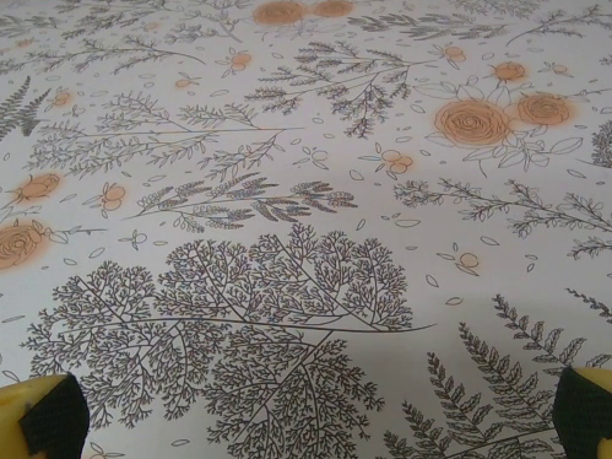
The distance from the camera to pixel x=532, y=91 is 271 mm.
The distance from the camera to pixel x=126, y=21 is 369 mm.
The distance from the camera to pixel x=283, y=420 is 168 mm.
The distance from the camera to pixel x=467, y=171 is 235 mm.
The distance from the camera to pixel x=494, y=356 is 175 mm.
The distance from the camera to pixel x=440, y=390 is 169 mm.
